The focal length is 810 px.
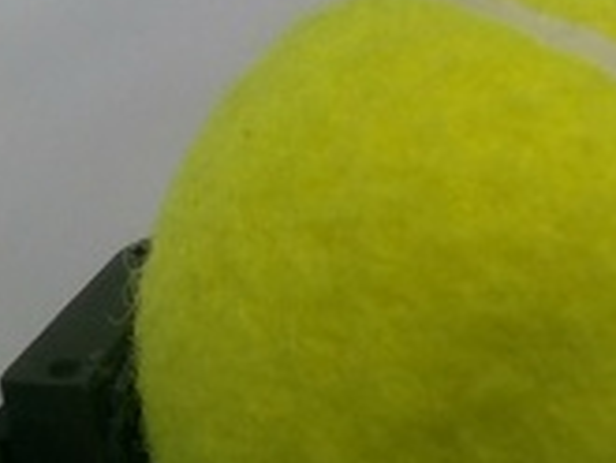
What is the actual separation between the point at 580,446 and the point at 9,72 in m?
0.231

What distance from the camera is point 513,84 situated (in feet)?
0.132

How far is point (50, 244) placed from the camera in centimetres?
21.9

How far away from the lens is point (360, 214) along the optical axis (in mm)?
39

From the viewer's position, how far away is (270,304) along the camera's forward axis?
0.137 feet

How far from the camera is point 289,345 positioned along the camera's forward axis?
41mm

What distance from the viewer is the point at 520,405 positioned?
0.120 ft

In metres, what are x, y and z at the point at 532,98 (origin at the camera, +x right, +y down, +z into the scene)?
(0.011, -0.007, 0.039)

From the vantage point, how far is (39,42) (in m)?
0.244

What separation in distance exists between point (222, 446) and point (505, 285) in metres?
0.018

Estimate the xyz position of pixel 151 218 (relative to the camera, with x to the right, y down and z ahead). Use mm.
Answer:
(-41, -3, 223)

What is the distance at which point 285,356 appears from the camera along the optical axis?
41 mm

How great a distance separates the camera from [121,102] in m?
0.237

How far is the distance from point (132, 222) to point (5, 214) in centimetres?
3.2

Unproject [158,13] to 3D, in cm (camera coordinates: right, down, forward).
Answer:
(-4.3, -6.4, 24.9)

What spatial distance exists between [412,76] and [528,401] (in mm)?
17

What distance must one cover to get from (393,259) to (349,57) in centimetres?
1.3
